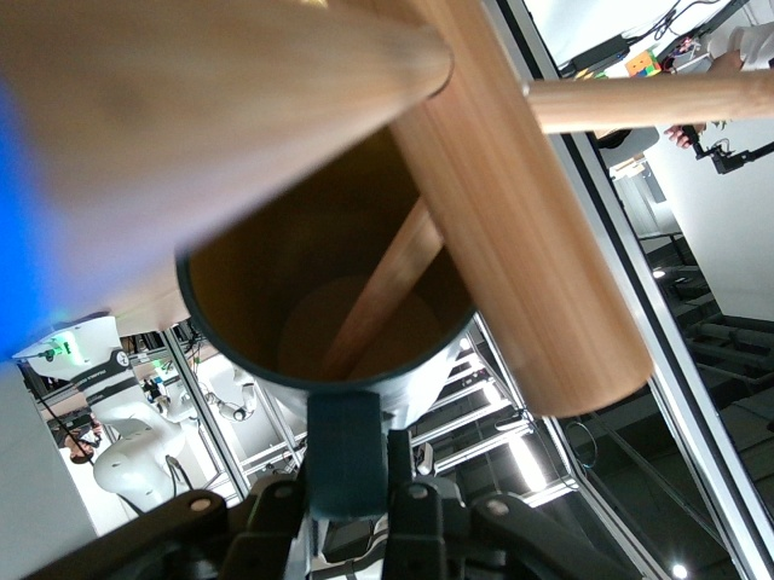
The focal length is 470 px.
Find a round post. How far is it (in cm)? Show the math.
Pixel: (532, 230)
Edges: (442, 234), (564, 175)
Apparent size = sqrt((564 - 442)^2 + (234 - 175)^2) = 136 px
True size ≈ 2.3 cm
Distance = focal length * true size / apparent size = 470 * 2.3 / 136 = 7.9 cm
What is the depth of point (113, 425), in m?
1.073
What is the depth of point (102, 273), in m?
0.066
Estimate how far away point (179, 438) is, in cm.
114.4
